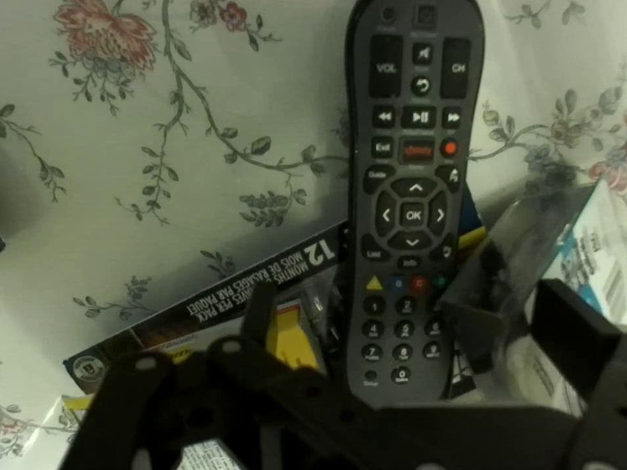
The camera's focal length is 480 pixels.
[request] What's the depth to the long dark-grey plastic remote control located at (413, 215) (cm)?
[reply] 19.0 centimeters
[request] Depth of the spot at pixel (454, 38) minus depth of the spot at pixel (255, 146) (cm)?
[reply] -3.8 centimeters
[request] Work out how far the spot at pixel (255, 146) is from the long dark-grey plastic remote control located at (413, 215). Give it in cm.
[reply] 7.5 centimeters
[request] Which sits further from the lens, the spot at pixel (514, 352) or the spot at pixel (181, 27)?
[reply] the spot at pixel (181, 27)
